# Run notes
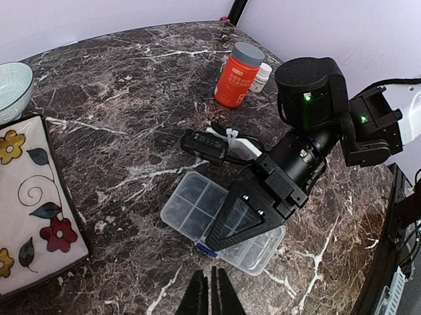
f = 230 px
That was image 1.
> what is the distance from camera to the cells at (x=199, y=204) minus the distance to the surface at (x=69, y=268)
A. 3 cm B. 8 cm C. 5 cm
B
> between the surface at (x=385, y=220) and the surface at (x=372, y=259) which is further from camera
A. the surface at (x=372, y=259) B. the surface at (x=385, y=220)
B
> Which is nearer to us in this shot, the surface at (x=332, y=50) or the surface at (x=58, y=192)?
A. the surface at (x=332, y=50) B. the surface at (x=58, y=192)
B
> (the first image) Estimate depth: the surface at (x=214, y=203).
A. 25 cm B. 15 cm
A
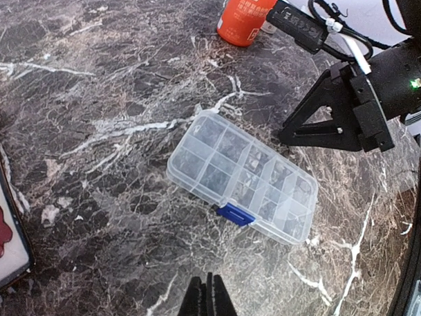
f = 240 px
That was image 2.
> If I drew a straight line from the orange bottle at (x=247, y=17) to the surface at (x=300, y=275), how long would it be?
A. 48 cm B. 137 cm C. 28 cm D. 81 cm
C
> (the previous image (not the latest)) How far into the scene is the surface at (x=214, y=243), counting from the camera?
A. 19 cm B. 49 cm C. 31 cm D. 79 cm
A
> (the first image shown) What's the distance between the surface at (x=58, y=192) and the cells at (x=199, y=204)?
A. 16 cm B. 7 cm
A
